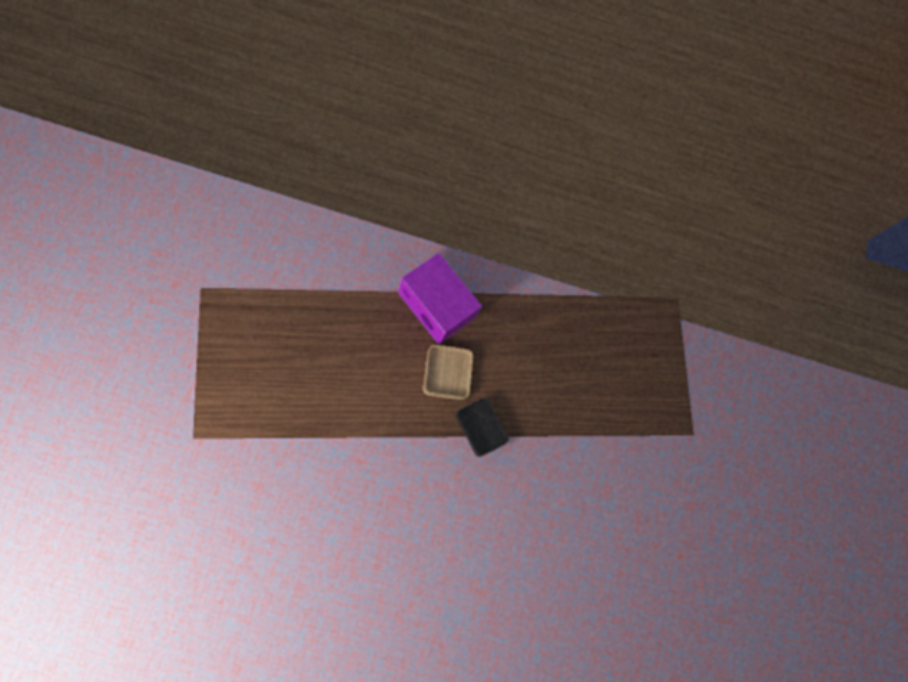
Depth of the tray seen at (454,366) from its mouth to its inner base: 0.3 in
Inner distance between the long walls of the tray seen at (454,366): 2.3 in
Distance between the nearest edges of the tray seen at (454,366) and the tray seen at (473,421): 0.4 in
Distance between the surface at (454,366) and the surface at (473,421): 3.3 in
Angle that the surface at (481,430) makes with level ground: 0 deg
